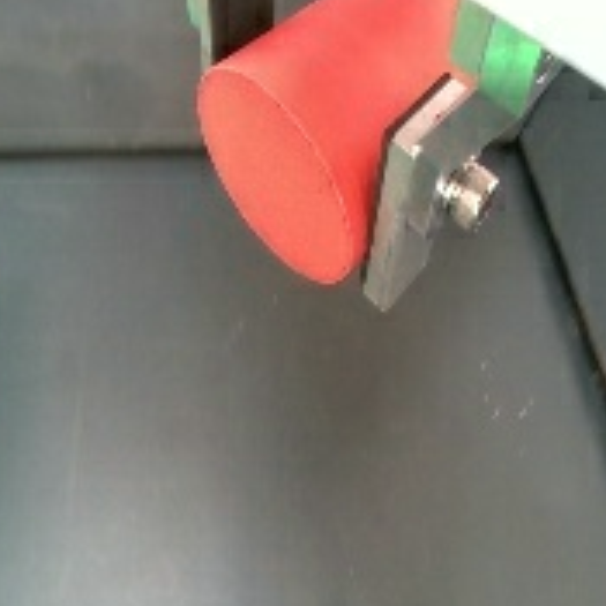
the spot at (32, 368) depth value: 24.9 cm
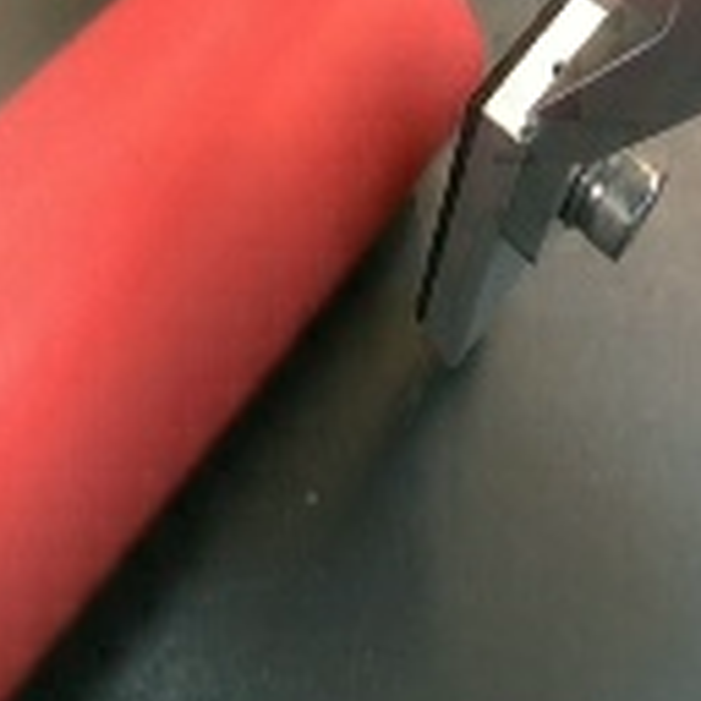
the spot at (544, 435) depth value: 13.9 cm
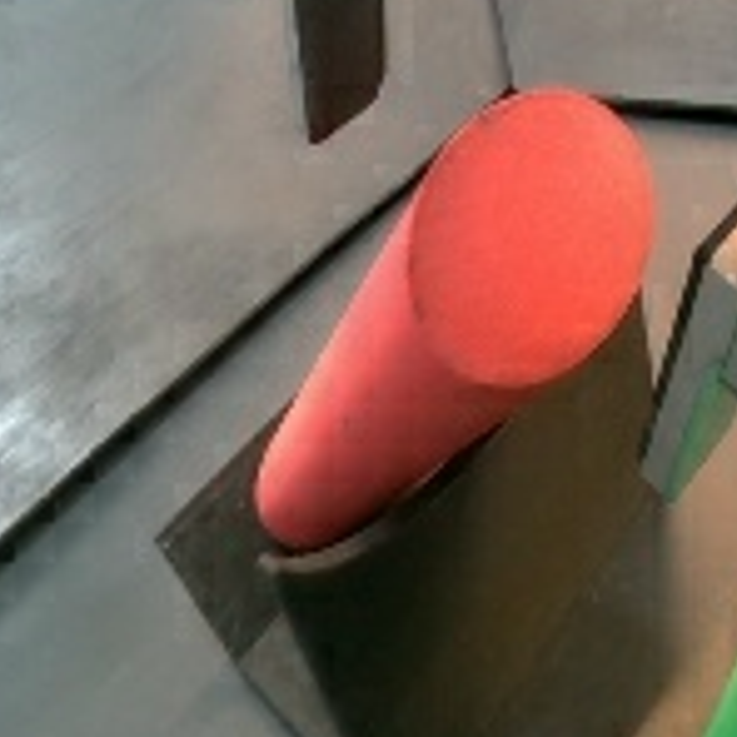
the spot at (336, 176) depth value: 43.7 cm
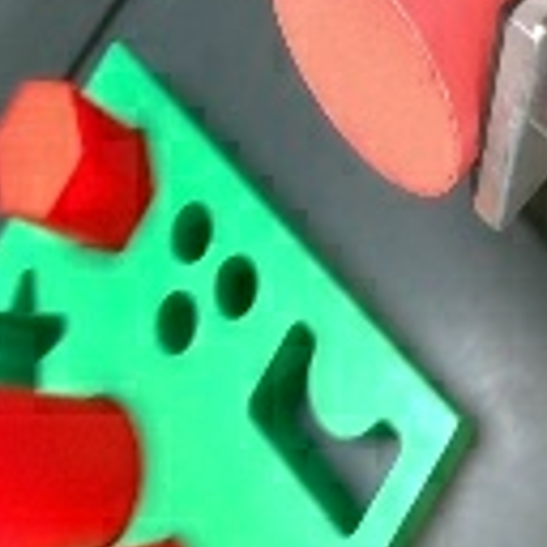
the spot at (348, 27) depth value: 13.3 cm
